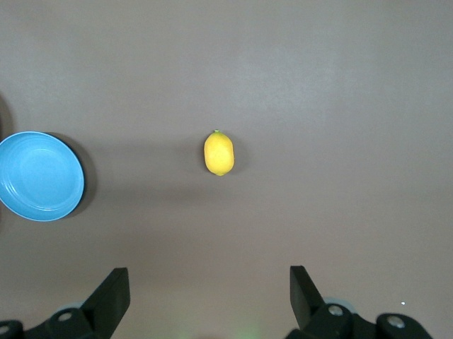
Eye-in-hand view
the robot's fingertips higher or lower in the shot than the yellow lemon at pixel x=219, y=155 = lower
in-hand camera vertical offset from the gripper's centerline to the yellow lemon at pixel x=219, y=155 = 0.047 metres up
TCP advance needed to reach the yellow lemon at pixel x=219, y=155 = 0.380 metres
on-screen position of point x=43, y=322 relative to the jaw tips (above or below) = below
